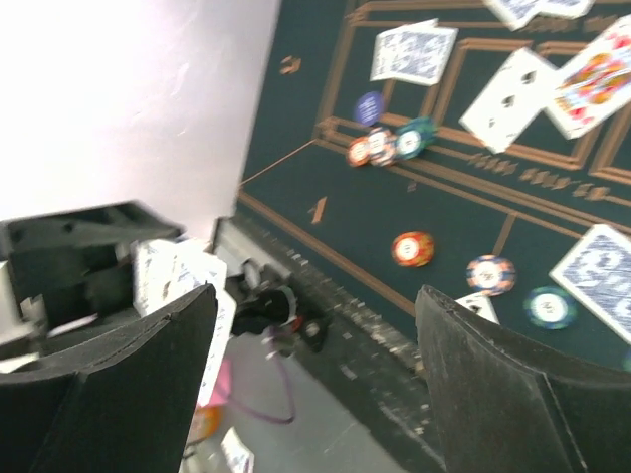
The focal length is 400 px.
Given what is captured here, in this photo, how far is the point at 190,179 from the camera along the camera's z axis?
80.8cm

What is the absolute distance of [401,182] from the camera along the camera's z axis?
1.679ft

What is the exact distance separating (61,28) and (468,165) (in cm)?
62.3

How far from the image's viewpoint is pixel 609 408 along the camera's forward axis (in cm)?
4.9

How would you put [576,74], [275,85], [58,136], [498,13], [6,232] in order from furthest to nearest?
1. [275,85]
2. [58,136]
3. [498,13]
4. [576,74]
5. [6,232]

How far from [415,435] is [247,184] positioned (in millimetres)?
545

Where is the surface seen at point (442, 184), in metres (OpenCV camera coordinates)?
(0.150, -0.062, 0.465)

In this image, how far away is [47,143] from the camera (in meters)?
0.642

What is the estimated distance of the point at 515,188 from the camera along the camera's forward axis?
1.314 ft

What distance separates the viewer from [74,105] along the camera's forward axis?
0.643m

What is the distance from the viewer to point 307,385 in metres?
0.649

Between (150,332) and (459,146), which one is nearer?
(150,332)

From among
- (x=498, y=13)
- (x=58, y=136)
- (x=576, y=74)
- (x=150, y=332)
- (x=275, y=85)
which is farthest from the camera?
(x=275, y=85)

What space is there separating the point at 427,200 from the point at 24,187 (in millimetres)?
642

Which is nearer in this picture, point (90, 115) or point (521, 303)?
point (521, 303)

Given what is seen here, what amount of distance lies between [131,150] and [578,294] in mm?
716

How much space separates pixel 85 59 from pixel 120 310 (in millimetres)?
487

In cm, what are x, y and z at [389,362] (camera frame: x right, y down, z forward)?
(9.9, 16.8, 52.5)

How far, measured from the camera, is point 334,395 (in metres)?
0.602

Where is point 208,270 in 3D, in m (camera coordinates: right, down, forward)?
(-0.064, 0.020, 0.236)

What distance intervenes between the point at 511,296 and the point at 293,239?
14.74 inches

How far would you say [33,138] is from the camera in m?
0.629

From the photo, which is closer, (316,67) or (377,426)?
(377,426)
